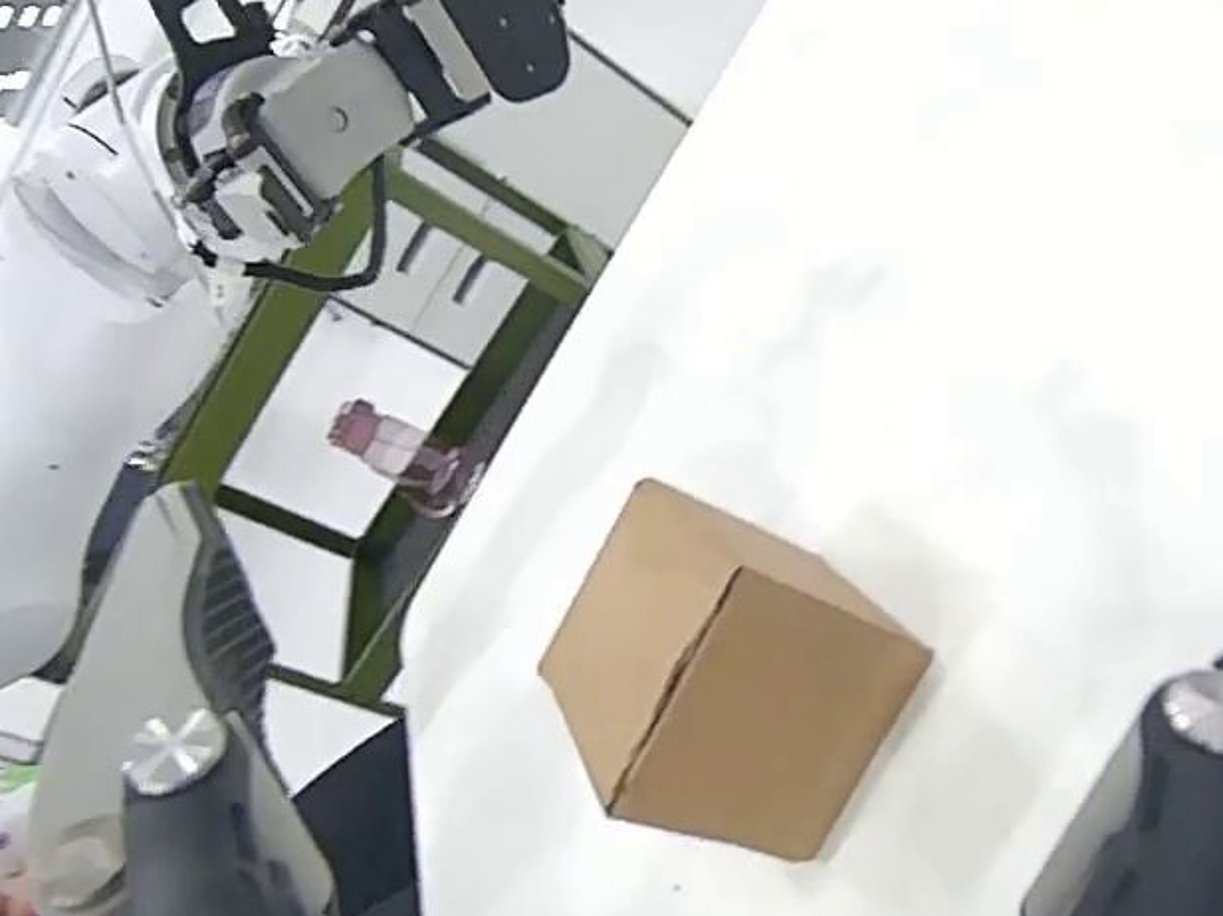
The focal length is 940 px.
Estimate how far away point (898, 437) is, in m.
0.36
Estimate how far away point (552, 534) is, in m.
0.58
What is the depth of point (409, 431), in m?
1.12
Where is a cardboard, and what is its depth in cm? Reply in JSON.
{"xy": [726, 685], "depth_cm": 27.3}
